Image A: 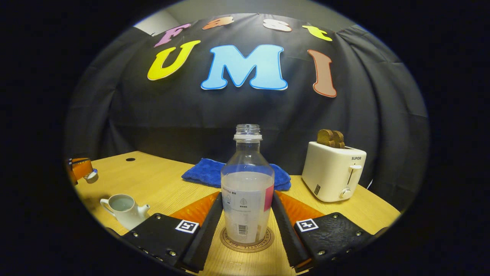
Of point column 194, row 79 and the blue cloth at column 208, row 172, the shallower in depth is the blue cloth at column 208, row 172.
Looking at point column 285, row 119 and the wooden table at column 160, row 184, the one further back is point column 285, row 119.
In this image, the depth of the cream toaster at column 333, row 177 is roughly 23 cm.
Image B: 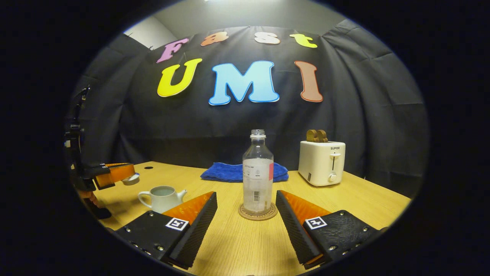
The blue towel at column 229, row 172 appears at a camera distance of 50 cm.
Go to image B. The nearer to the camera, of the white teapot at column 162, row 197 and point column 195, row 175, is the white teapot at column 162, row 197.
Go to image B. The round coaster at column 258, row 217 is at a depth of 22 cm.
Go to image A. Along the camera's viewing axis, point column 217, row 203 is 11 cm out.
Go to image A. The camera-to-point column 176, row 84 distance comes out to 48 cm.
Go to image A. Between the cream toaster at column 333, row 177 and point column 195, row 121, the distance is 55 cm.
